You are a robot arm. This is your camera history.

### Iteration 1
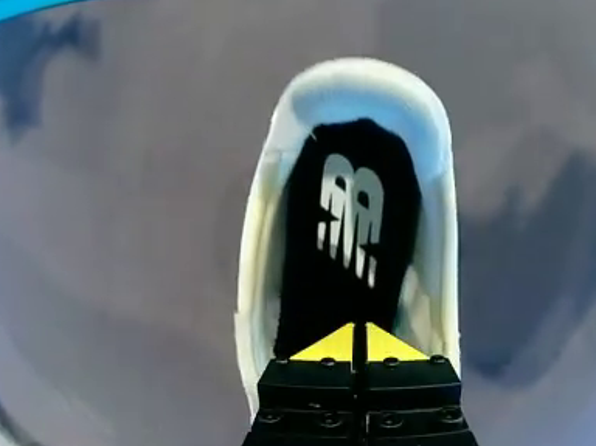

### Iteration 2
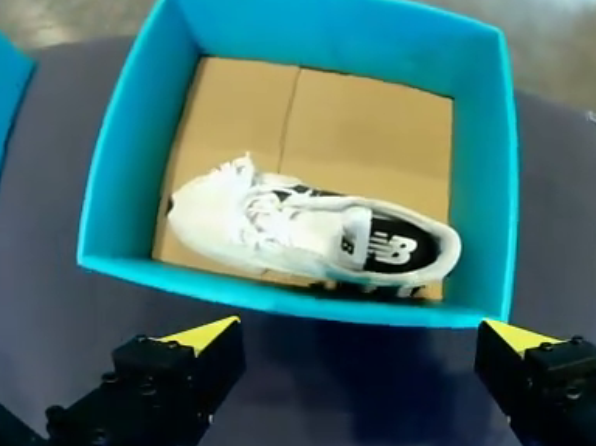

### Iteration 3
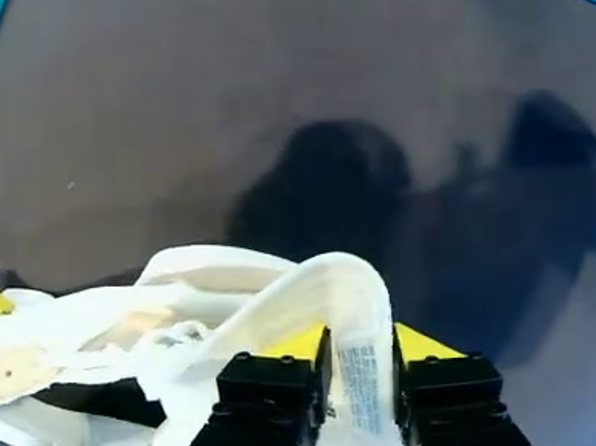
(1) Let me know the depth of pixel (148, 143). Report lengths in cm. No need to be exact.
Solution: roughly 17 centimeters
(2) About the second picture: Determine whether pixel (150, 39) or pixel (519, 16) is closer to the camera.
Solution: pixel (150, 39)
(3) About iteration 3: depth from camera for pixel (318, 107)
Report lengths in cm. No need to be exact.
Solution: roughly 16 centimeters
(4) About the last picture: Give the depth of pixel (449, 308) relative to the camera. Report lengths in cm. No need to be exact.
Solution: roughly 17 centimeters
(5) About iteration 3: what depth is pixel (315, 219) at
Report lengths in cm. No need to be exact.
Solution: roughly 17 centimeters
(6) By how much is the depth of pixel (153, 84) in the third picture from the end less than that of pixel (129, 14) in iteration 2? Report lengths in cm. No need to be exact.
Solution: 115 centimeters
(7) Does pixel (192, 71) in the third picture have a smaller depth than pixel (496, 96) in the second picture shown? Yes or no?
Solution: yes
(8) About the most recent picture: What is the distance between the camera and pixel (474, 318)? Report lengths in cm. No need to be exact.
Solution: roughly 17 centimeters
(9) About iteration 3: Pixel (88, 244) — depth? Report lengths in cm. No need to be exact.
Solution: roughly 17 centimeters
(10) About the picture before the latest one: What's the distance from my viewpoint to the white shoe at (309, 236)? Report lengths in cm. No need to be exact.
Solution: roughly 27 centimeters
